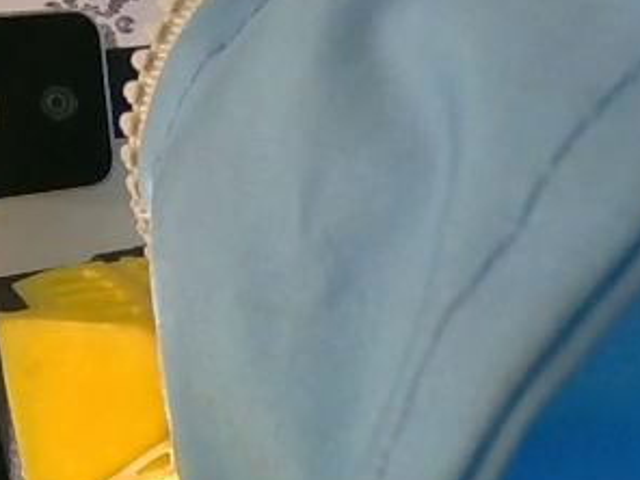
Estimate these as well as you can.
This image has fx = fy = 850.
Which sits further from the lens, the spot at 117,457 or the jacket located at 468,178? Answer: The spot at 117,457
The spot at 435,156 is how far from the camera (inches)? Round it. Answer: About 3 inches
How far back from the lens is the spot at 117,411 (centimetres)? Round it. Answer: About 12 centimetres
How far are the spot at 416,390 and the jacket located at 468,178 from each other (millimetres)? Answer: About 17 millimetres
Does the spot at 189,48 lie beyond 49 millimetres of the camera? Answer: Yep
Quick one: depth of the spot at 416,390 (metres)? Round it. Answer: About 0.06 metres
